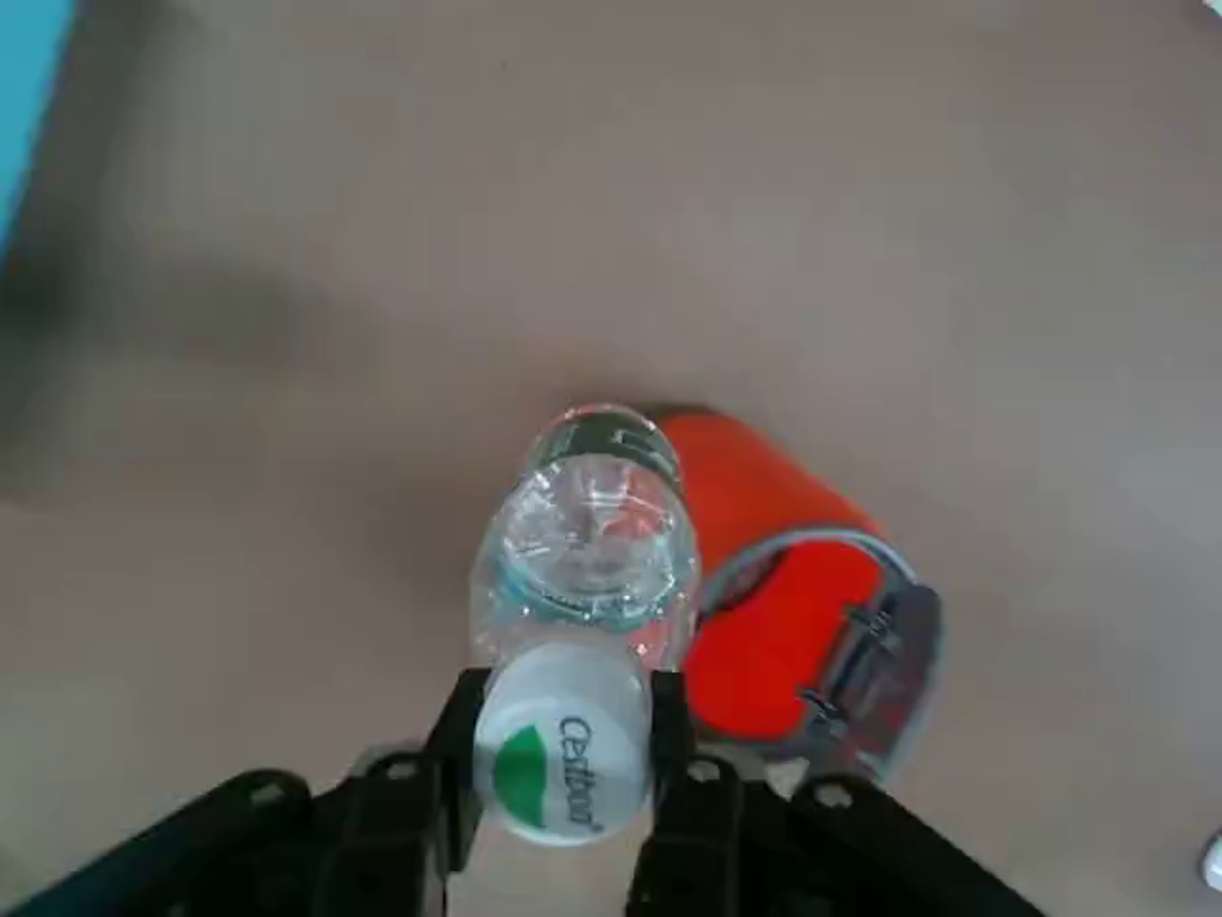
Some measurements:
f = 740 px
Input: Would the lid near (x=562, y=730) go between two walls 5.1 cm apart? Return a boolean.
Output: true
